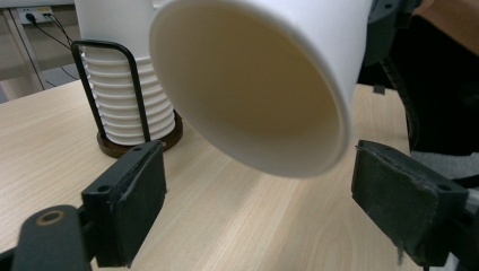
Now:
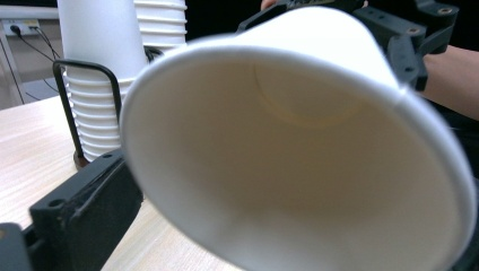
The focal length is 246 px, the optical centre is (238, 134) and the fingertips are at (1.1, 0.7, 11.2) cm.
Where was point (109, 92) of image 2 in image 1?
[126, 71]
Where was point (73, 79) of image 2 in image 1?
[92, 59]
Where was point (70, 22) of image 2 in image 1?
[84, 2]
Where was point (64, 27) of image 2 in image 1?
[79, 7]
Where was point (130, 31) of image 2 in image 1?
[142, 9]
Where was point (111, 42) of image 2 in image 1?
[125, 20]
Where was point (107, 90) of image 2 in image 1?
[125, 69]
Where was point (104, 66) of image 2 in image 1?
[120, 44]
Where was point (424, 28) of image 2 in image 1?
out of view
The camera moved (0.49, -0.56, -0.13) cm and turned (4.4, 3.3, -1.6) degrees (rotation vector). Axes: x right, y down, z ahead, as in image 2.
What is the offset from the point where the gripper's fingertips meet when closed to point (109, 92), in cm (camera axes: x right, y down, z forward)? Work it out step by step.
Same point in image 1: (126, 71)
Lens distortion: small
Corrected for the turn = (126, 71) rotated by (-4.4, -3.3, 1.6) degrees = (112, 86)
Parallax in y = 86 − 92 = -6 px, too small to triangulate
Depth by eye ≈ 23.3 cm
Right of the camera ≈ -12.4 cm
Down from the camera ≈ -4.1 cm
From the fingertips = (right, down, depth) − fingertips = (-12.4, -4.1, 23.3) − (1.1, 0.7, 11.2) = (-13.5, -4.8, 12.1) cm
If I closed now, would that point be between the fingertips? no
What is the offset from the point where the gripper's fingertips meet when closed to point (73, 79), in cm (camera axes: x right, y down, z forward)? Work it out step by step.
Same point in image 1: (92, 59)
Lens distortion: small
Corrected for the turn = (92, 59) rotated by (-4.4, -3.3, 1.6) degrees = (77, 73)
Parallax in y = 73 − 79 = -6 px, too small to triangulate
Depth by eye ≈ 23.0 cm
Right of the camera ≈ -15.6 cm
Down from the camera ≈ -5.2 cm
From the fingertips = (right, down, depth) − fingertips = (-15.6, -5.2, 23.0) − (1.1, 0.7, 11.2) = (-16.7, -5.9, 11.8) cm
If I closed now, would that point be between the fingertips? no
